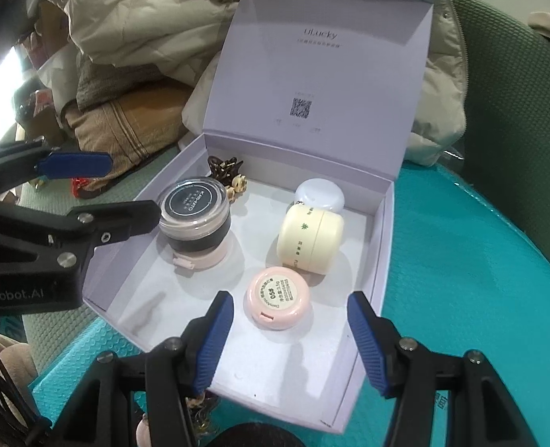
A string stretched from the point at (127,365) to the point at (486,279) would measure 0.339 meters.
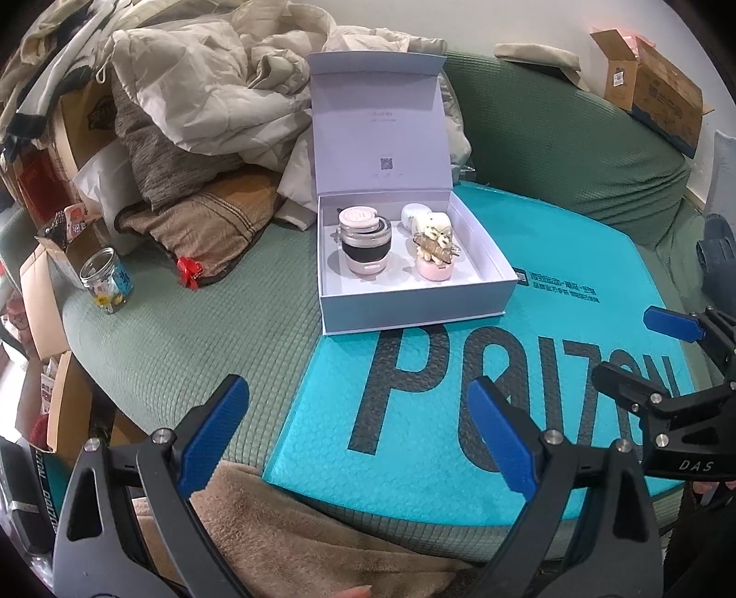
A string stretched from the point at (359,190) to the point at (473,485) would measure 0.410 meters.
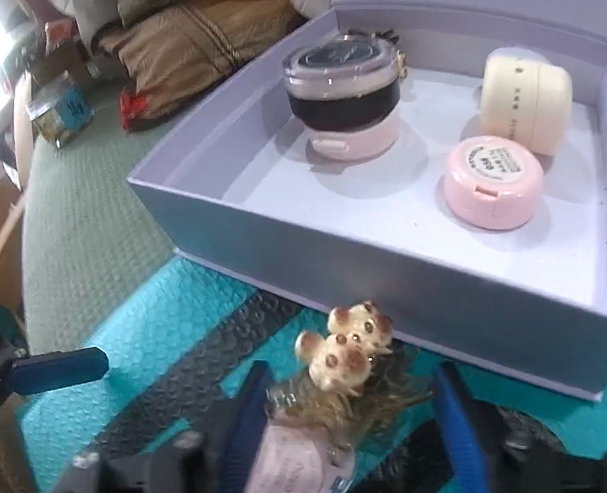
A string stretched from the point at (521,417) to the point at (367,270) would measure 0.083 meters.
